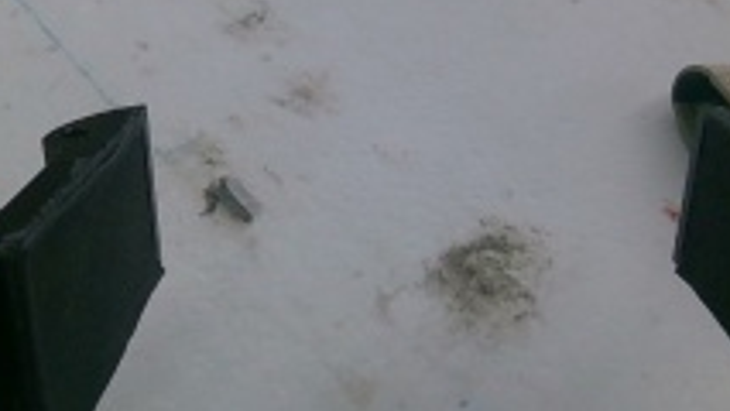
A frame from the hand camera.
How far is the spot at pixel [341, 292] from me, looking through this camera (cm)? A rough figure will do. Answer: About 17 centimetres.
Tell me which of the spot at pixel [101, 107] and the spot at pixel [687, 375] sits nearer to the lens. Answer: Looks like the spot at pixel [687, 375].
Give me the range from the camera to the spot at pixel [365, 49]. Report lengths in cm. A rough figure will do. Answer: Its depth is about 23 centimetres.
